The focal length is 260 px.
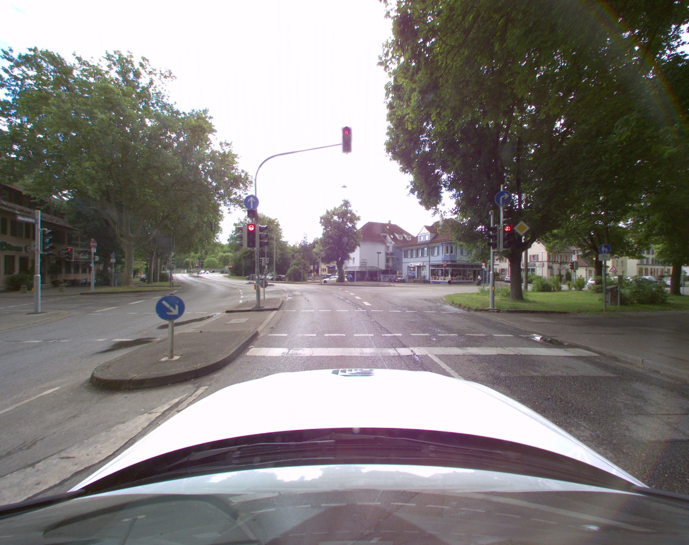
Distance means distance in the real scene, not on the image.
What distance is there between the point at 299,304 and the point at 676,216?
70.2ft

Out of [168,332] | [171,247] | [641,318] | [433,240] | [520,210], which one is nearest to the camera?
[168,332]

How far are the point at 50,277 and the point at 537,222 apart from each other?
4161 centimetres

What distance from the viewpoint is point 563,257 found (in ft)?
170

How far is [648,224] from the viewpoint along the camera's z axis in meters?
15.5

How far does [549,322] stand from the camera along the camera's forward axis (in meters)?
8.18

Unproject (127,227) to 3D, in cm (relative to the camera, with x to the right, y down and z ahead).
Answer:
(-1961, -377, 2275)

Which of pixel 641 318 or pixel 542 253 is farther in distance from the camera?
pixel 542 253

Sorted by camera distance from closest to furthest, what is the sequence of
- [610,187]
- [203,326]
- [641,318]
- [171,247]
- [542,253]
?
1. [203,326]
2. [610,187]
3. [641,318]
4. [171,247]
5. [542,253]

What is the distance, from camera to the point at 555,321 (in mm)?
8536

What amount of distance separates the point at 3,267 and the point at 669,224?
45792 mm

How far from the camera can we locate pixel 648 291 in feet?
47.0

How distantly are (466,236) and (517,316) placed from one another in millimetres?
6676

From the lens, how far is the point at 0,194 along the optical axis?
21.4 m

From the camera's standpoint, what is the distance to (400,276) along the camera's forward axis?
49.7 metres

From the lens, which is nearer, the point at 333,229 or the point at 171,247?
the point at 171,247

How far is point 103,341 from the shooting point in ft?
19.8

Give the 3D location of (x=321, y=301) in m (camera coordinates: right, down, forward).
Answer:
(-1.50, 1.59, 13.84)

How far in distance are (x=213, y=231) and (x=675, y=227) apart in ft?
140

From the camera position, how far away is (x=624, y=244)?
2231 centimetres

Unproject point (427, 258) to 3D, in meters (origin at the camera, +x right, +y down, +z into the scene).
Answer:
(14.50, -2.23, 48.02)

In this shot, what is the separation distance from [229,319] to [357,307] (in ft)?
16.7

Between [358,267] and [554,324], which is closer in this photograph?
[554,324]
